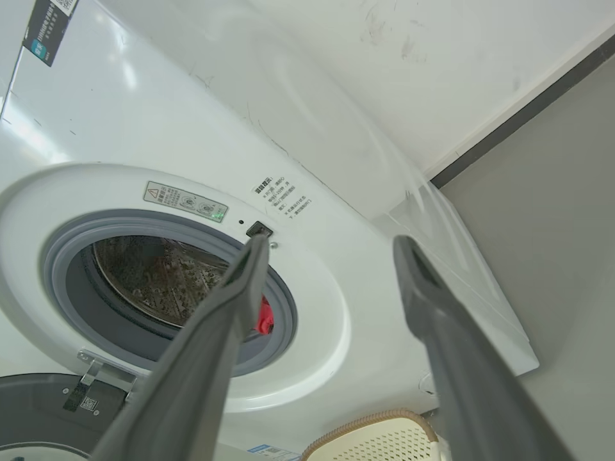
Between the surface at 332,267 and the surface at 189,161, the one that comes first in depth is the surface at 189,161.
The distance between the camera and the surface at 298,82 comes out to 46.6 cm.
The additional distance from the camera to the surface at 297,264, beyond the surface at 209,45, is 7.7 cm.
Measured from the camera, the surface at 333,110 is 51.6 cm away.
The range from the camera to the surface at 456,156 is 87.2 cm.
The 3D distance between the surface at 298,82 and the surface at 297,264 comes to 27.4 cm.
